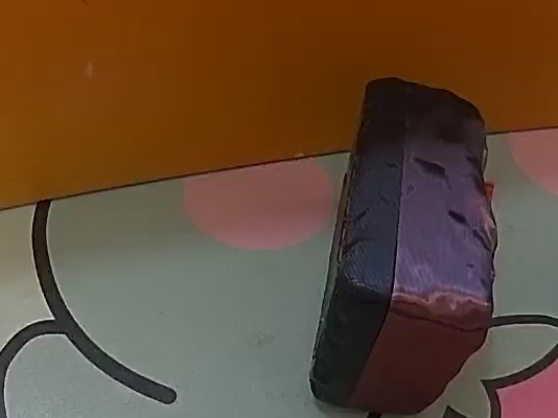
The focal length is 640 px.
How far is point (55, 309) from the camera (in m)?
0.131
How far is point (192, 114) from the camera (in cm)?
13.7
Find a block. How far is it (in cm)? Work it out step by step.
Position in the image: (409, 249)
Edge pixels: (333, 237), (493, 266)
Size in the image = √((493 − 333)² + (266 − 237)²) = 163 px
Actual size ≈ 2.5 cm
Depth = focal length × actual size ÷ size in the image = 640 × 2.5 ÷ 163 = 9.8 cm
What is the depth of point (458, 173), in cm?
10.4
